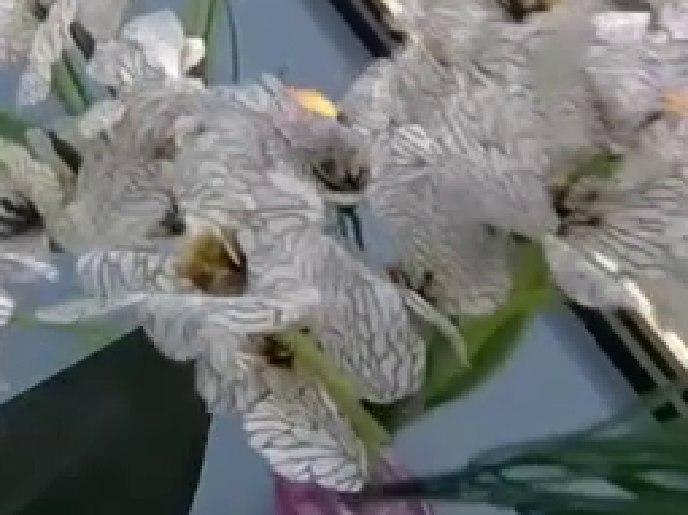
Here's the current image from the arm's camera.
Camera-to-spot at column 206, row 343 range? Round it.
4in.
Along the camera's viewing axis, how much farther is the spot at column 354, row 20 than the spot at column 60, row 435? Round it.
18in.
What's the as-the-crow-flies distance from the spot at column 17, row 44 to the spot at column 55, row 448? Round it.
6in.
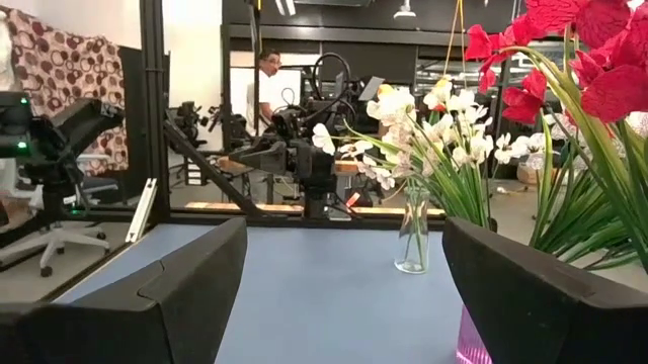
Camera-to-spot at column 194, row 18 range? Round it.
138in.
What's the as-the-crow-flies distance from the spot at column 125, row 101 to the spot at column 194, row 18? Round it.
46in.
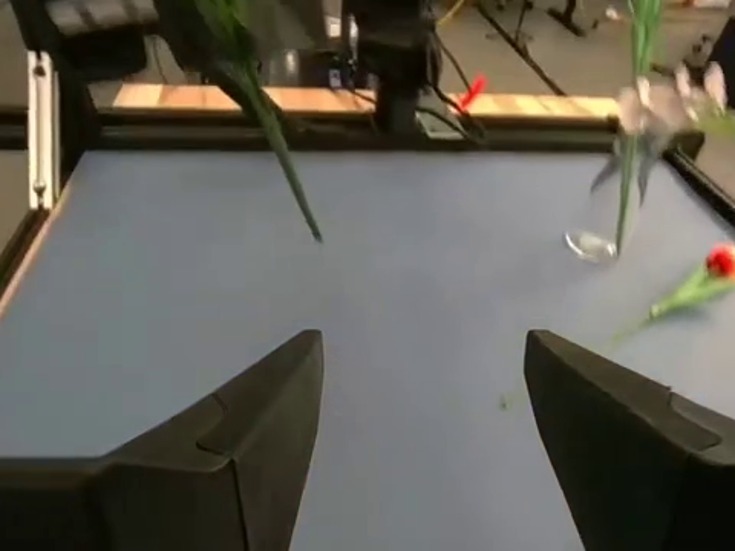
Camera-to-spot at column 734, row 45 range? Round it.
114in.
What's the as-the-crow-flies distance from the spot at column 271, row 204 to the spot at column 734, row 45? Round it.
141in.
